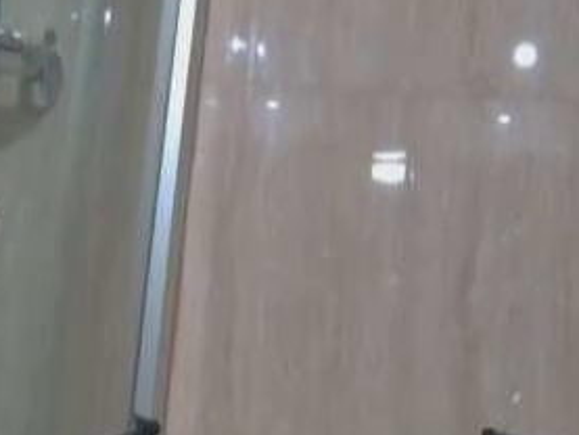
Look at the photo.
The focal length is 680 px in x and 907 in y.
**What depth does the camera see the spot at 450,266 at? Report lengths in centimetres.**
Around 79.7 centimetres

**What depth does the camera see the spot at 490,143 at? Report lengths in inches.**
Around 32.8 inches

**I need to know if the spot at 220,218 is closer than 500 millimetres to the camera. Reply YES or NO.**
NO

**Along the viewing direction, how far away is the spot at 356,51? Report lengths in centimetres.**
Around 90.0 centimetres

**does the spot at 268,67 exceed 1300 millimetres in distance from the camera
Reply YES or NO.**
NO

